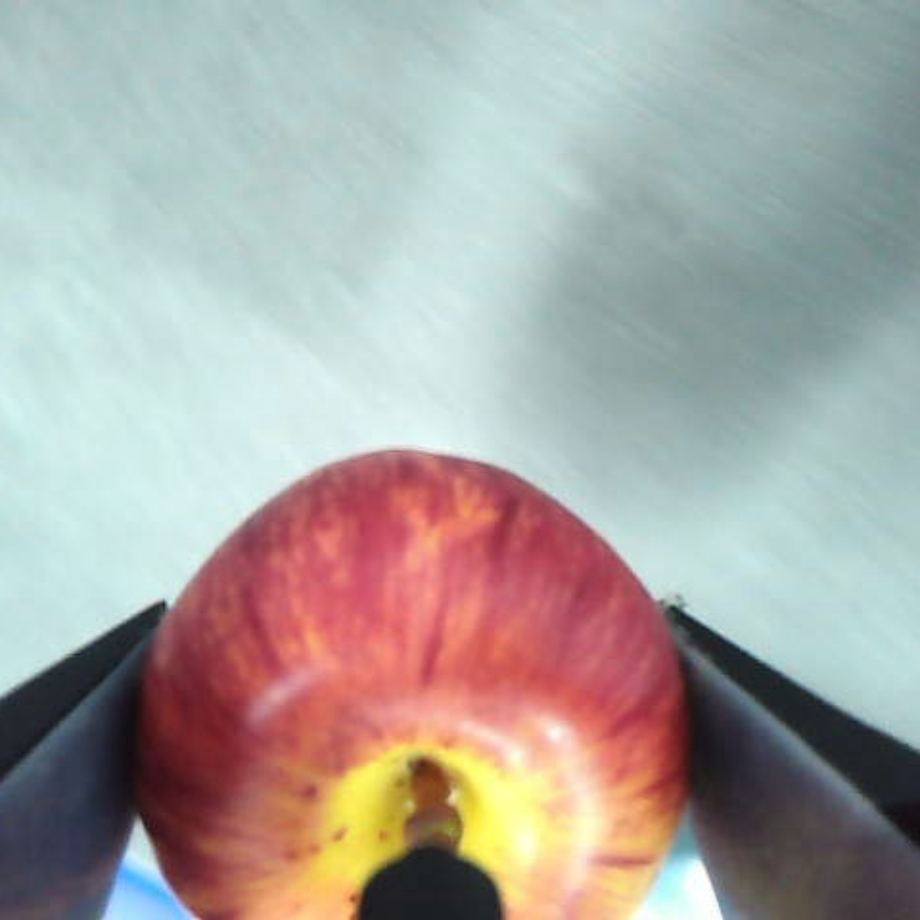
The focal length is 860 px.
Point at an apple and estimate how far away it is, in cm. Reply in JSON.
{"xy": [413, 660], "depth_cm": 9.1}
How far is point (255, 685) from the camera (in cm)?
9.2
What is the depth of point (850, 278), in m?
0.230
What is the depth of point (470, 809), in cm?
9.6
